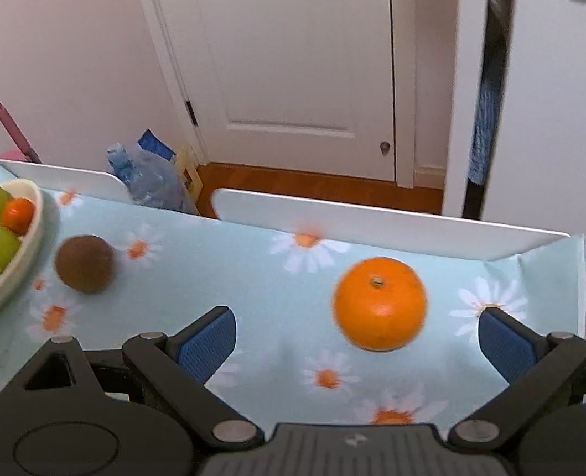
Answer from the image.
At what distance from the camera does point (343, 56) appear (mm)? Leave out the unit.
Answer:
1112
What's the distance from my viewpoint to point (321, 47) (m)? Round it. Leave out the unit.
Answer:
1.11
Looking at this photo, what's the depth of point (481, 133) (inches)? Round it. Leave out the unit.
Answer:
11
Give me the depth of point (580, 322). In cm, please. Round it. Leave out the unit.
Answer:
18
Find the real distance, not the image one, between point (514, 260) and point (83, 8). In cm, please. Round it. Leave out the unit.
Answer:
126
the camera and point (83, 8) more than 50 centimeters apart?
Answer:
Yes.
